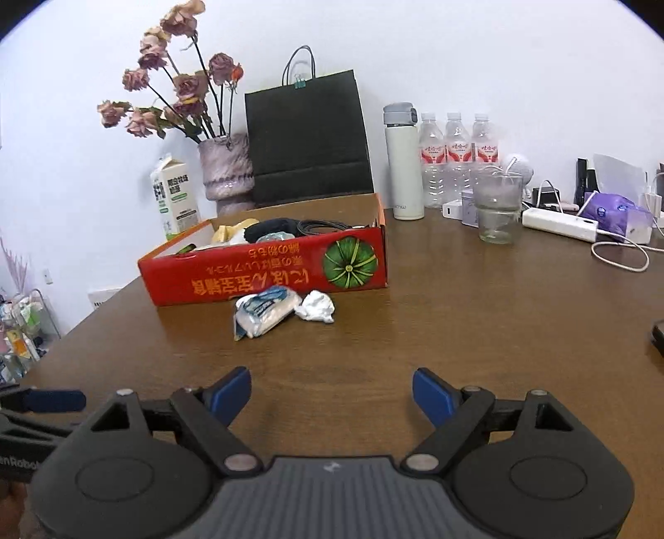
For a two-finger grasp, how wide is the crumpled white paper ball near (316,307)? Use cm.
3.5 cm

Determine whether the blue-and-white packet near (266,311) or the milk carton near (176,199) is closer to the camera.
the blue-and-white packet

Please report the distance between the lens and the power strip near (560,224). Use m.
0.416 m

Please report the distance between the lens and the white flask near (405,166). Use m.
0.539 m

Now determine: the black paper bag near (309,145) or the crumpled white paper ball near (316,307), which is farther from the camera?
the black paper bag

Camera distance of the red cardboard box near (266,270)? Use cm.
33.9 cm

